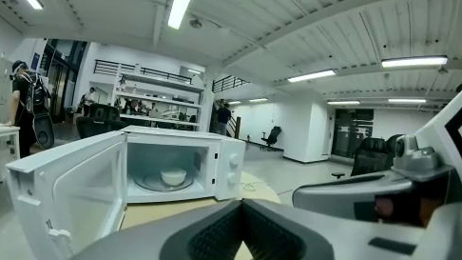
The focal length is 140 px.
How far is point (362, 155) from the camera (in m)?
1.625
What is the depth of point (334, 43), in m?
2.343
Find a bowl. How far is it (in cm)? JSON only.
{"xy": [172, 177], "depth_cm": 51.0}
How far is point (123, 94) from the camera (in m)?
2.351
